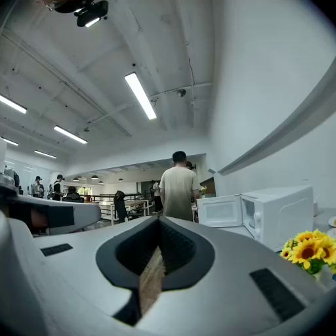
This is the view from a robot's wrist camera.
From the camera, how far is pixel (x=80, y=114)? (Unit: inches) 90.8in or so.
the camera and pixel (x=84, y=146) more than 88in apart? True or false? true
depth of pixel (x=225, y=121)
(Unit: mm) 1745mm or so.
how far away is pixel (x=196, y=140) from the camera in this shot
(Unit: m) The camera is 3.339m from pixel (x=196, y=140).
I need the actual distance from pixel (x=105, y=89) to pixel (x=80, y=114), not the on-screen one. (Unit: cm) Close to 147.0cm.
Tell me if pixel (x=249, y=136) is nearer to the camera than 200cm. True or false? true
